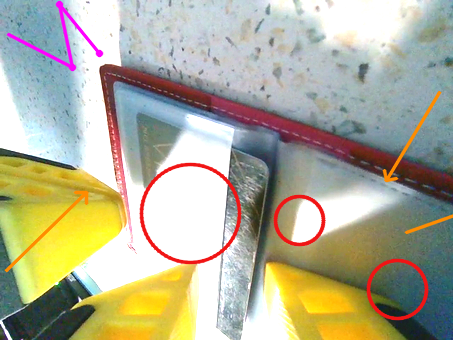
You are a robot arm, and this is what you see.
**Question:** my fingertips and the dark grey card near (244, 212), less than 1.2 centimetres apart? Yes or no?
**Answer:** no

